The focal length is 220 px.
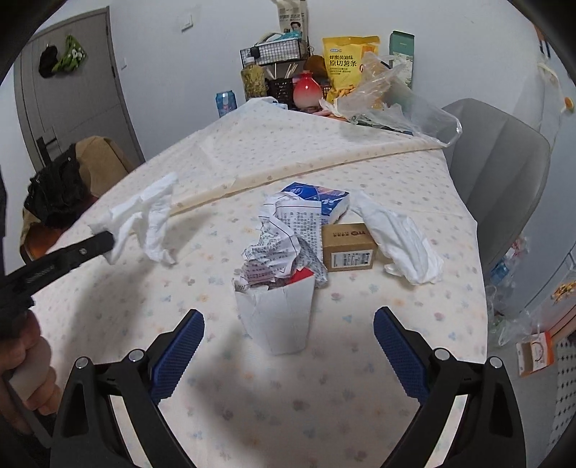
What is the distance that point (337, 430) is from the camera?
0.324ft

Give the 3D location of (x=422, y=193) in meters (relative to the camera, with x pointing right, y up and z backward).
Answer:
(0.185, 0.074, -0.258)

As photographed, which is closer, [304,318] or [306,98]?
[304,318]

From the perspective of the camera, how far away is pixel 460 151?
0.487 metres

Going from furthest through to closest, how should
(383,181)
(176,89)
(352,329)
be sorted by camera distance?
(176,89)
(383,181)
(352,329)

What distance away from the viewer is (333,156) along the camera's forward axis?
0.314 meters

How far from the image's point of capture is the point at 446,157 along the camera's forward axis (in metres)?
0.539

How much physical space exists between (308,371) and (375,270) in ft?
0.333

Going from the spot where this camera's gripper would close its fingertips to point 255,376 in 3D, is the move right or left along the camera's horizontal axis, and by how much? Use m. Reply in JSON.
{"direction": "left", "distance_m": 0.023}

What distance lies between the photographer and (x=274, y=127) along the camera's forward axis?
443 millimetres

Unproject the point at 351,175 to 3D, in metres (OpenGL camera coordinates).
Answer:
(0.091, 0.102, -0.296)

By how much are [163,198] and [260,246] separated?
4.73 inches

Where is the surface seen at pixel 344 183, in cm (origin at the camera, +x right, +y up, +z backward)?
(7.6, 8.5, -28.2)

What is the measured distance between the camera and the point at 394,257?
151 mm

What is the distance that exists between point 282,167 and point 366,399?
283 mm

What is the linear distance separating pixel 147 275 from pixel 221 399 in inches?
5.98

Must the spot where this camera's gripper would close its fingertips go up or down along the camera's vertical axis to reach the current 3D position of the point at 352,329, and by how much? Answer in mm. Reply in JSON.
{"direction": "down", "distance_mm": 23}

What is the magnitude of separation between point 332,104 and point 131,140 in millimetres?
1656

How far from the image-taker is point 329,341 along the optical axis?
0.144 m

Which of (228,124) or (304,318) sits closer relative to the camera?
(304,318)

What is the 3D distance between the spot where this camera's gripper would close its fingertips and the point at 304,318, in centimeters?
1.6

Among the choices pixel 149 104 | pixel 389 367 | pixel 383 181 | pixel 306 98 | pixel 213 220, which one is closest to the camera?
pixel 389 367

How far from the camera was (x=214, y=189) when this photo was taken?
27.2cm

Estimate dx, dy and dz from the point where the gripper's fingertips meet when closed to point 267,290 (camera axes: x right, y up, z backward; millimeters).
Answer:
(-14, 10, -3)

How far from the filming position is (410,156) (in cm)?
34.5

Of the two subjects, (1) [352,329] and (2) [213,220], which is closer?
(1) [352,329]

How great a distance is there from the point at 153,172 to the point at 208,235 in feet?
1.034
